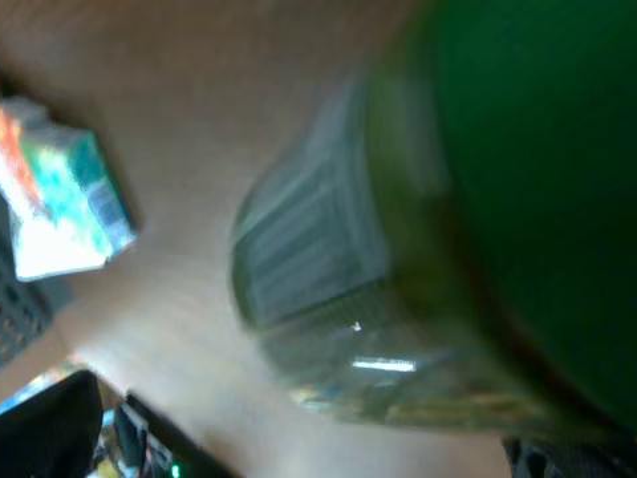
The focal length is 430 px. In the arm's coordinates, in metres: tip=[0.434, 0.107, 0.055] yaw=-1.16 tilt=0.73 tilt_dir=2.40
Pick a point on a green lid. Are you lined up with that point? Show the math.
Green lid: pixel (581, 80)
Going straight down, the gripper lands at: (397, 281)
Error right in the image ≈ 0.023 m
Error up in the image ≈ 0.060 m
Image right, in the arm's axes = (cos(yaw), sin(yaw)) = (cos(-1.16), sin(-1.16)) = (0.399, -0.917)
Image up, in the arm's axes = (-sin(yaw), cos(yaw)) = (0.917, 0.399)
Move = error right × image right + error up × image up = 0.023 × (0.399, -0.917) + 0.060 × (0.917, 0.399) = (0.064, 0.003) m
Goal = tip + move = (0.434, 0.107) + (0.064, 0.003) = (0.498, 0.110) m
Length of the move = √(0.064² + 0.003²) = 0.064 m
Lined up (within 0.02 m)? 0.064 ≥ 0.02, so no
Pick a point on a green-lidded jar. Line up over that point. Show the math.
Green-lidded jar: pixel (478, 260)
Going straight down, the gripper lands at: (397, 281)
Error right in the image ≈ 0.019 m
Error up in the image ≈ 0.020 m
Image right, in the arm's axes = (cos(yaw), sin(yaw)) = (cos(-1.16), sin(-1.16)) = (0.399, -0.917)
Image up, in the arm's axes = (-sin(yaw), cos(yaw)) = (0.917, 0.399)
Move = error right × image right + error up × image up = 0.019 × (0.399, -0.917) + 0.020 × (0.917, 0.399) = (0.026, -0.009) m
Goal = tip + move = (0.434, 0.107) + (0.026, -0.009) = (0.460, 0.098) m
Length of the move = √(0.026² + (-0.009)²) = 0.028 m
Lined up before the move (within 0.02 m)? 0.028 ≥ 0.02, so no
